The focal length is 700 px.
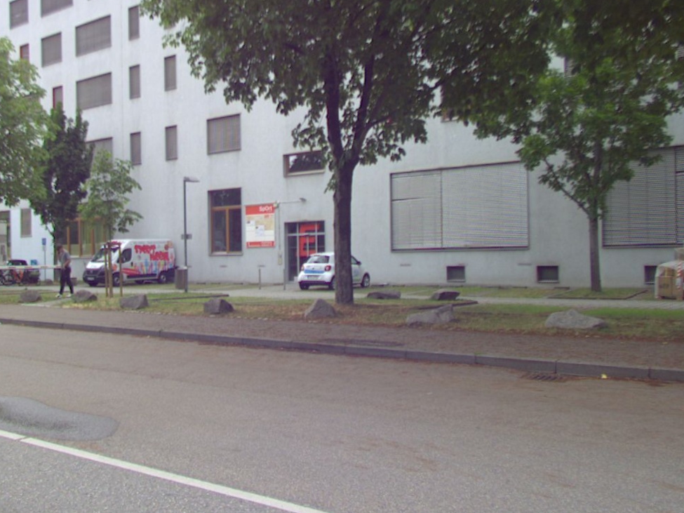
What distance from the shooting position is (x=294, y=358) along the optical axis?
10.7 metres

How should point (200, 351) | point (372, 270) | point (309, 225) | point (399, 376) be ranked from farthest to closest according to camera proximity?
point (309, 225), point (372, 270), point (200, 351), point (399, 376)

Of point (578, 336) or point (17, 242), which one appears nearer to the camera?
point (578, 336)

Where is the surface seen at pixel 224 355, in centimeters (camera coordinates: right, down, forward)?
(-187, 154, 1102)

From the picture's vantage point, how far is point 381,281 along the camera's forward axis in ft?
107

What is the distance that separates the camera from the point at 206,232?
123 ft

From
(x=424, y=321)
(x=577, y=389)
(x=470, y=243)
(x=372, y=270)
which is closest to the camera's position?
(x=577, y=389)

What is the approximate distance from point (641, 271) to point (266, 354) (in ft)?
66.5

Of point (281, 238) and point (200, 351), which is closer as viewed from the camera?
point (200, 351)

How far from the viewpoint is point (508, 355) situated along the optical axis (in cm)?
1003

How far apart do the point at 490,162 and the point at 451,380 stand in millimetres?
22243

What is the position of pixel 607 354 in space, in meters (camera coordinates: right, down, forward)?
(3.36, 1.24, 9.94)

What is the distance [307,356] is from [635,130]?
52.2 ft

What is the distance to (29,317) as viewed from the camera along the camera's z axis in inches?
653

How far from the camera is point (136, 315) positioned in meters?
16.8

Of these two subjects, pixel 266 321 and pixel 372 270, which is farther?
pixel 372 270

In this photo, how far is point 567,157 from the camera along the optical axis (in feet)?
94.5

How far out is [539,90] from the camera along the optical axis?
599 inches

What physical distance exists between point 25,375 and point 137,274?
27.5 metres

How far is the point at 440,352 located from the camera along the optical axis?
10450 mm

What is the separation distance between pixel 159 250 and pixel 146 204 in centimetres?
379

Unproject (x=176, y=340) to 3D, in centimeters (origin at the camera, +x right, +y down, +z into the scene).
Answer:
(-305, 153, 1266)

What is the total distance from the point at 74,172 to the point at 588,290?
26.3 metres
